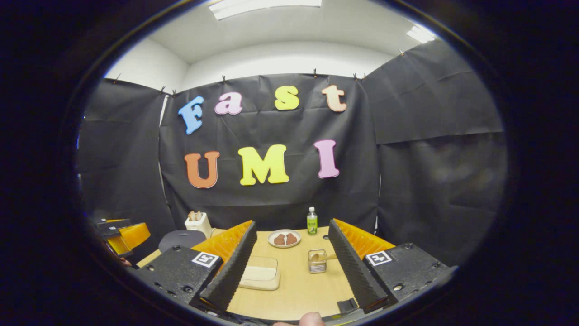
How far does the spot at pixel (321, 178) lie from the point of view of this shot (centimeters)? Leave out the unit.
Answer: 103.9
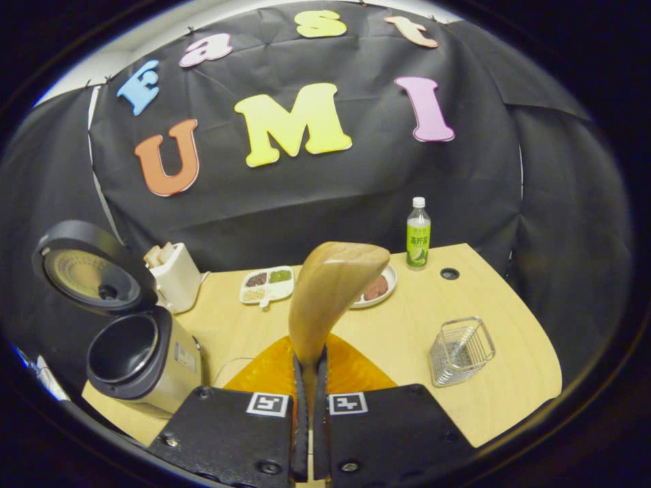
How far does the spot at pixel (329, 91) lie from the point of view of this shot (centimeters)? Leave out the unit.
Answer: 55.1
